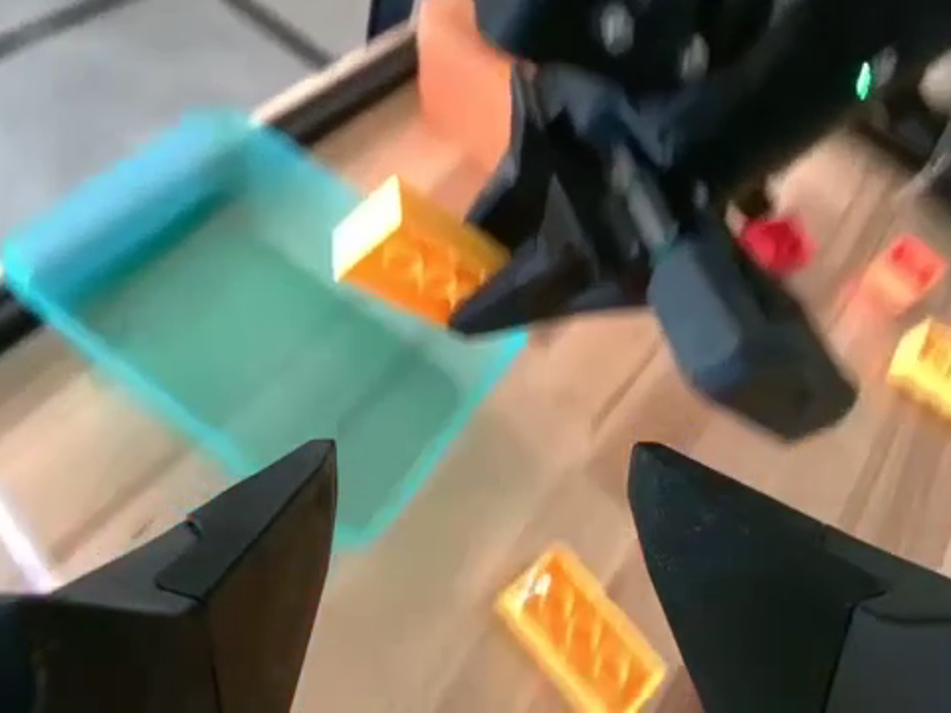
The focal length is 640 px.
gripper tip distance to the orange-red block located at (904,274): 40.2 centimeters
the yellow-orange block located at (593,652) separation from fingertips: 18.2 centimeters
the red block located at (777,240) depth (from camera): 38.3 centimeters
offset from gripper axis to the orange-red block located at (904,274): right: 27.7 centimeters, down: 2.7 centimeters
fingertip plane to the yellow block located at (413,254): 11.7 centimeters
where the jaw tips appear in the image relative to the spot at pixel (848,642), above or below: above
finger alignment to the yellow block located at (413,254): left: 1.8 centimeters, up: 1.6 centimeters
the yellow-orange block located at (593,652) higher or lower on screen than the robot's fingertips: lower
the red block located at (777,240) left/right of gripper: right
